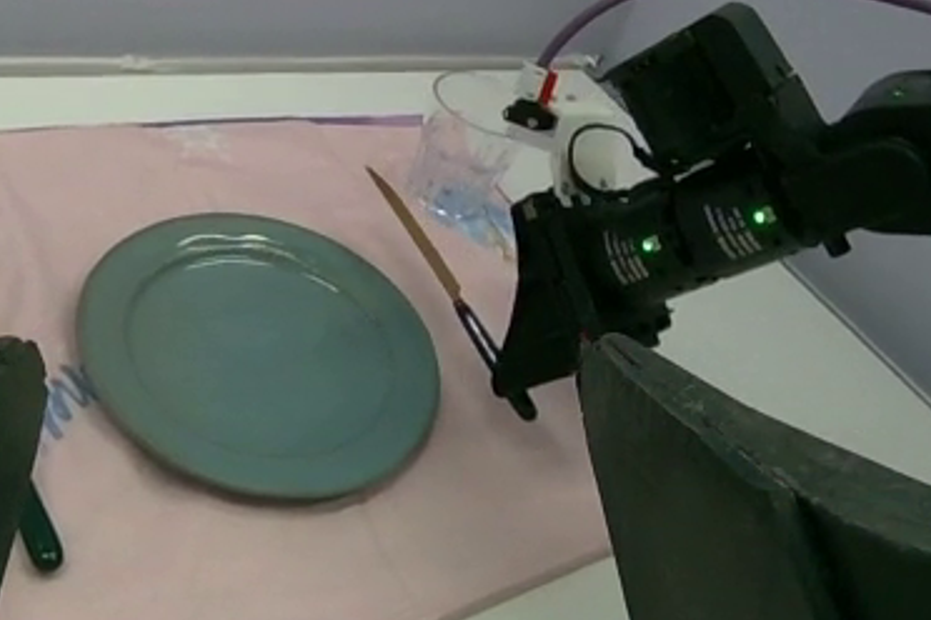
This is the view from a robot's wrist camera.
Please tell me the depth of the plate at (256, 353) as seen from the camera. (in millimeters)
The camera is 589 mm from the plate.
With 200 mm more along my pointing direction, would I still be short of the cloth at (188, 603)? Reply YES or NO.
NO
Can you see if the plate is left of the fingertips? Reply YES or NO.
YES
